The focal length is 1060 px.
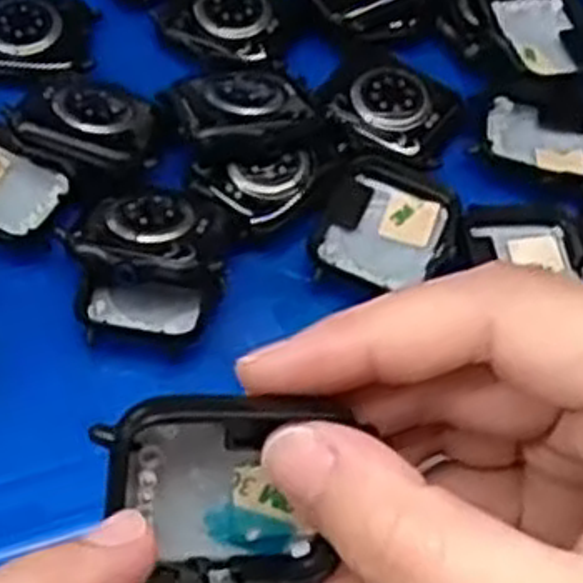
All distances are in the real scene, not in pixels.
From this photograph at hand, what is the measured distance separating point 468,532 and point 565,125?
0.712ft

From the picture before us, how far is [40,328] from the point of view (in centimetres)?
28.5

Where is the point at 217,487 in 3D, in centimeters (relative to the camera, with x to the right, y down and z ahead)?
(-1.3, 3.5, 18.7)

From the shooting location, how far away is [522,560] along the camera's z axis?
161mm

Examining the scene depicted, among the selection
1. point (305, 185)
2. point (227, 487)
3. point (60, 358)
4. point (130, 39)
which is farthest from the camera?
point (130, 39)

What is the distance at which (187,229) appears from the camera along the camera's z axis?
0.950 feet

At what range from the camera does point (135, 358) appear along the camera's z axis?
0.284m

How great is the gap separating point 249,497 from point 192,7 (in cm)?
20.6

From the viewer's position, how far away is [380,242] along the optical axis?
1.040 ft

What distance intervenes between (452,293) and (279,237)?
0.474 ft

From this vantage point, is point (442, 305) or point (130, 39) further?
point (130, 39)

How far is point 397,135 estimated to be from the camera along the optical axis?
0.332 metres

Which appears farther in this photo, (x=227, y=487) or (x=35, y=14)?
(x=35, y=14)

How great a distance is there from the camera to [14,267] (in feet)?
0.951

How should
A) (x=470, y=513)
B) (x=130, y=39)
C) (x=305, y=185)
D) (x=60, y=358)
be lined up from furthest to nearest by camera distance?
1. (x=130, y=39)
2. (x=305, y=185)
3. (x=60, y=358)
4. (x=470, y=513)

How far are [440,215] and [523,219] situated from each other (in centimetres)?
2.6

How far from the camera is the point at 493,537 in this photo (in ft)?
0.533

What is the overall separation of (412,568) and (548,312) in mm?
44

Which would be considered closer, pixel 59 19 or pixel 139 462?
pixel 139 462

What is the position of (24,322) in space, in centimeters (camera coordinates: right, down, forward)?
(-7.3, 0.8, 28.4)

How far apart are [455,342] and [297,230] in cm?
14.6

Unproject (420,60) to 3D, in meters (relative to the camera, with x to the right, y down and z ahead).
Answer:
(0.043, -0.077, 0.365)

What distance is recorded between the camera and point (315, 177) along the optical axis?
31.9 centimetres
